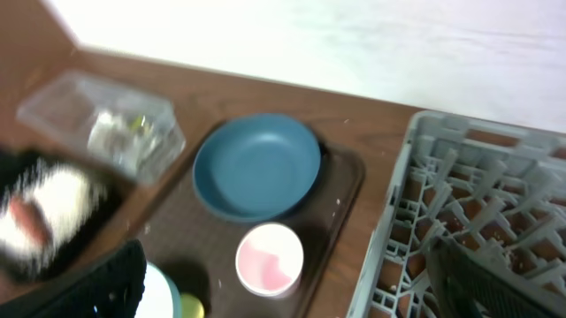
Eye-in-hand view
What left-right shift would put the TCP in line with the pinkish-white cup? 1.5 centimeters left
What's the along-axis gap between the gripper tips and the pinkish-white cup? approx. 22.0 centimeters
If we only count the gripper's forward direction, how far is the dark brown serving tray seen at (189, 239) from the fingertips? approx. 27.3 centimeters
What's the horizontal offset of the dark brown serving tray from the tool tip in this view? 14.0 centimeters left
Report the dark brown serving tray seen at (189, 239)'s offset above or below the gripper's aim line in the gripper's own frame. 22.5 centimeters down
